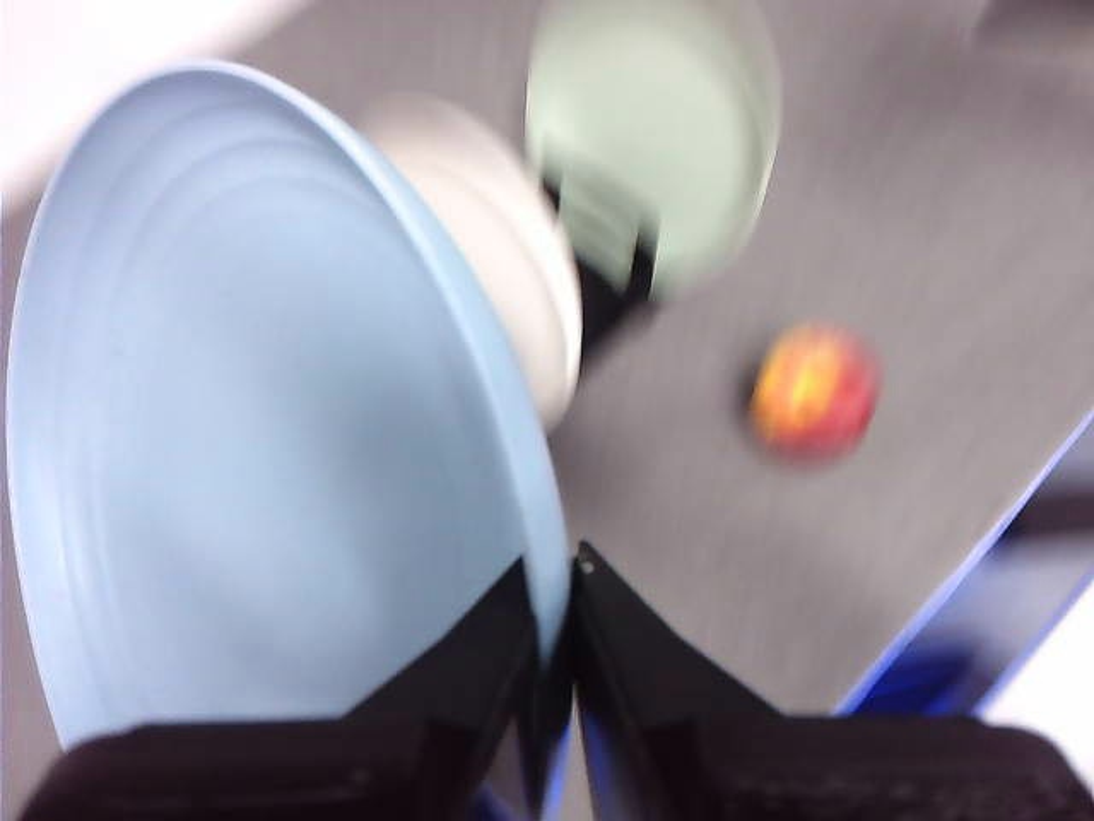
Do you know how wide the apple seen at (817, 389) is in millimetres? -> 71 millimetres
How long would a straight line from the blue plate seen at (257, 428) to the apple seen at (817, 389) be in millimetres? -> 352 millimetres
